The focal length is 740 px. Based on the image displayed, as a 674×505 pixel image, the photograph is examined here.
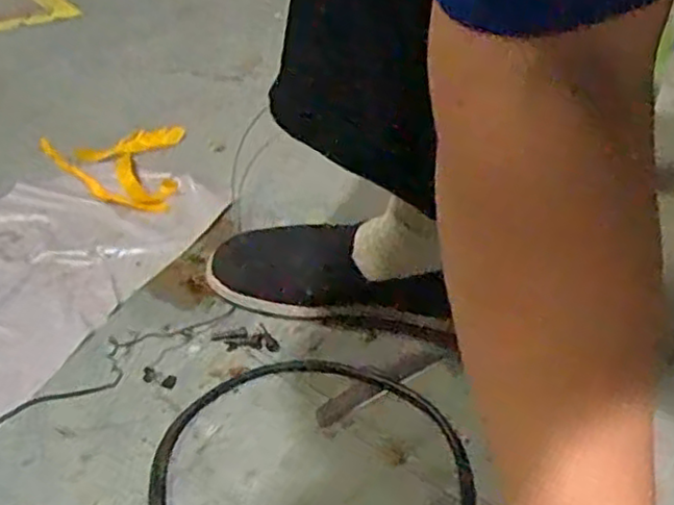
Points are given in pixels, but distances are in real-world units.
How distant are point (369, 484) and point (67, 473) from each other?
210 millimetres

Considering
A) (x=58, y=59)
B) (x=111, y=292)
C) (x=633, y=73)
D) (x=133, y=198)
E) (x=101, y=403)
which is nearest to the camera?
(x=633, y=73)

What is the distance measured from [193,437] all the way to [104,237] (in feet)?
0.964

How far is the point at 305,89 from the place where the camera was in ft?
1.595

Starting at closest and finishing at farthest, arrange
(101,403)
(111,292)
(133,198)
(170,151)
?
(101,403) → (111,292) → (133,198) → (170,151)

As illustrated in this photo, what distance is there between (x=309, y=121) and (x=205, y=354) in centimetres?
21.7

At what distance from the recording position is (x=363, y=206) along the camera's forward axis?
75.6cm

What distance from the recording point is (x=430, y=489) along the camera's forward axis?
1.591 feet

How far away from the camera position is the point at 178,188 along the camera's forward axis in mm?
818

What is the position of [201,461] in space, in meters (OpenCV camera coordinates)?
(-0.094, 0.145, 0.504)

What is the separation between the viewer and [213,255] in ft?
2.282

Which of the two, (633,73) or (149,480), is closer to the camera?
(633,73)

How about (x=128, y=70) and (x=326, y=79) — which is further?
(x=128, y=70)

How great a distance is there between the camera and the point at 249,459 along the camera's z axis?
1.666 ft

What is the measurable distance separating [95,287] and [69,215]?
142 millimetres

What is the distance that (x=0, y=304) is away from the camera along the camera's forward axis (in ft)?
2.107

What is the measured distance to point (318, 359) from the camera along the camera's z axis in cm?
59.2

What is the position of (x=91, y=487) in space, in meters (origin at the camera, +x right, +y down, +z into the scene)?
(-0.169, 0.162, 0.494)

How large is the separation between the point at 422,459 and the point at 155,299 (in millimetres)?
284

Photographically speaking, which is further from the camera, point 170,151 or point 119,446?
point 170,151

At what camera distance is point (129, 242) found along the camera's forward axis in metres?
0.738

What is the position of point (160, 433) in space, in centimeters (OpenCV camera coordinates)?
(-12.9, 13.3, 53.1)

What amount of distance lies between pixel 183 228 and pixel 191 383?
0.231m
